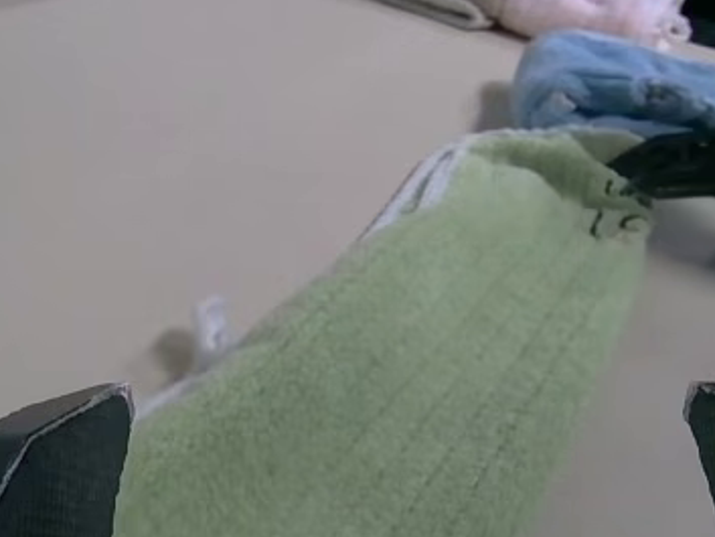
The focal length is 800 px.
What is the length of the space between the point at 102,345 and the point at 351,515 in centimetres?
9.6

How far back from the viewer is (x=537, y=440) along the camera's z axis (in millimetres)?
231

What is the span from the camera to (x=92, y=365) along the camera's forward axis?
0.227 meters

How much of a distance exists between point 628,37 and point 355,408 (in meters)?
0.521

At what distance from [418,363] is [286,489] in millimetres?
69

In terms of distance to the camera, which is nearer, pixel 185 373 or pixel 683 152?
pixel 185 373

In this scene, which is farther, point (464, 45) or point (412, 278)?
point (464, 45)

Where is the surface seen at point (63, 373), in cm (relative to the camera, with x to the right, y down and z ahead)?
(-8.3, 3.0, 22.2)

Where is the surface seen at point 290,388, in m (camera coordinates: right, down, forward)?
(-0.018, 0.033, 0.216)

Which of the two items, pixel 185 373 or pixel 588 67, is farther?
pixel 588 67

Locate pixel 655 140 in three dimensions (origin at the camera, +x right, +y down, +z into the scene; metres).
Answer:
(0.140, -0.059, 0.384)

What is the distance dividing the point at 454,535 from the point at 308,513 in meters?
0.037

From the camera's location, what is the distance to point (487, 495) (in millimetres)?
206

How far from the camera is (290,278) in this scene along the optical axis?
28.7 cm

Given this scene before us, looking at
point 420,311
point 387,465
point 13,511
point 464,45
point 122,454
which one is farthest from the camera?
point 464,45

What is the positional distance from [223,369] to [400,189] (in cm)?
17.4

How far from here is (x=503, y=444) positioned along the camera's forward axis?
0.225 metres

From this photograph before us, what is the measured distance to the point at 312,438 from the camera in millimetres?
206

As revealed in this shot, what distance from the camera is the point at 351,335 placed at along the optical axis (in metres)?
0.241

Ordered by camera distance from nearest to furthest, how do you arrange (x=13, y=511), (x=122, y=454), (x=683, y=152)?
1. (x=13, y=511)
2. (x=122, y=454)
3. (x=683, y=152)

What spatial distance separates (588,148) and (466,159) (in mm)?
65

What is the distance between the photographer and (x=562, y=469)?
22.4 centimetres

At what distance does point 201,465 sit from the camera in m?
0.191
